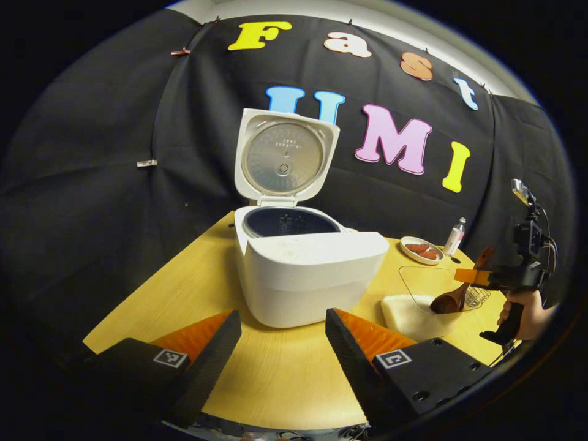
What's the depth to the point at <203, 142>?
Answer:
0.722 metres from the camera.
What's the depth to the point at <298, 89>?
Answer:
0.660 metres from the camera.
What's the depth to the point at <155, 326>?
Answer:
0.223 metres from the camera.
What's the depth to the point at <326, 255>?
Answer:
0.244 metres from the camera.
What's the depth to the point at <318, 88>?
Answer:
0.655 metres from the camera.
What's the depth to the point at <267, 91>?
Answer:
0.659 metres from the camera.
